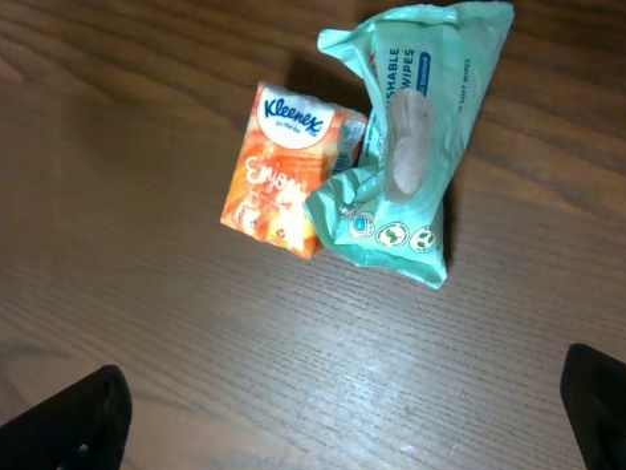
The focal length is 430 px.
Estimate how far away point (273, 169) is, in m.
0.202
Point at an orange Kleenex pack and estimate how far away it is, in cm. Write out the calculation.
Position in the image: (287, 169)
Opposite edges: (270, 243), (314, 98)
Span in pixels = √((314 − 270)² + (243 − 98)²) = 152 px
Physical span ≈ 7.1 cm
Depth = focal length × physical span / span in pixels = 430 × 7.1 / 152 = 20.1 cm
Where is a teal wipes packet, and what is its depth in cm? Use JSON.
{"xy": [410, 146], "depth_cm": 17.2}
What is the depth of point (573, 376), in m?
0.091
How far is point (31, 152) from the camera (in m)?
0.290
